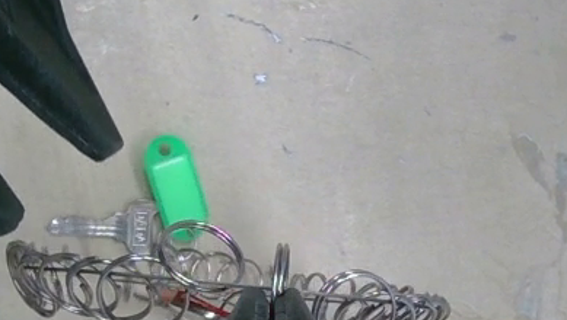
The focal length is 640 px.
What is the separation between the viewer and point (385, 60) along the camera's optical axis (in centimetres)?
32.4

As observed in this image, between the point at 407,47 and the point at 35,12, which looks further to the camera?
the point at 407,47

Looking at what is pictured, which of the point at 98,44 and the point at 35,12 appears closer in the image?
the point at 35,12

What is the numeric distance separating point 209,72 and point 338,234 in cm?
9.9

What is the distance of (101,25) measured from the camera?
11.37 inches

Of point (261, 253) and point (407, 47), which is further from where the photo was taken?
point (407, 47)

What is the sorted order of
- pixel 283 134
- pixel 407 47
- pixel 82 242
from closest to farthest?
pixel 82 242
pixel 283 134
pixel 407 47

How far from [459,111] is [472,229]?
61mm

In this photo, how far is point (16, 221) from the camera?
14.0 centimetres

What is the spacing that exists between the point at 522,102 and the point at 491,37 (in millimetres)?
38

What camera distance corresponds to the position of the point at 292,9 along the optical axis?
31.4 cm

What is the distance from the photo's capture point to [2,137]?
0.273 m

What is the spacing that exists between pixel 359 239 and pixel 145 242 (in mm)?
104

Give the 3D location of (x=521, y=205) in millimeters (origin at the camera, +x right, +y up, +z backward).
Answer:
(126, -25, -337)

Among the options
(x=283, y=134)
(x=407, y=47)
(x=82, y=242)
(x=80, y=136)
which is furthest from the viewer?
(x=407, y=47)

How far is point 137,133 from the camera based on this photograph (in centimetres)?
28.8

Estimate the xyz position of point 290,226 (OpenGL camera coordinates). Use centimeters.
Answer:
(0.3, -3.2, -30.2)

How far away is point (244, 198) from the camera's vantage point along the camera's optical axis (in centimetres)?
29.7

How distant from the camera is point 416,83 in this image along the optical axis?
328 millimetres

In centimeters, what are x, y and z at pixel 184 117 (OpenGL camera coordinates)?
(-4.5, 1.9, -29.4)

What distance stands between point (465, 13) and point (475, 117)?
0.176 feet

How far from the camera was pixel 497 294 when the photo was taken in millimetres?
328
